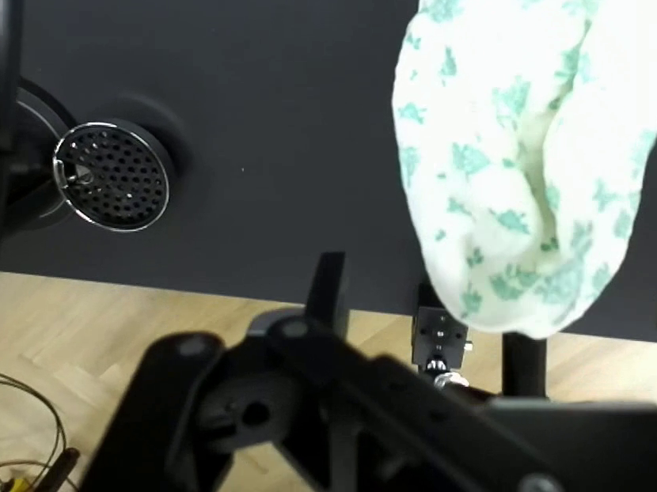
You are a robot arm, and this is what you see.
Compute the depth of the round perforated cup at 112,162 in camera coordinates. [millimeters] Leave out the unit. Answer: 441
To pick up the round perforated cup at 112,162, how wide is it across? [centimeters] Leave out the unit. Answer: 9.2
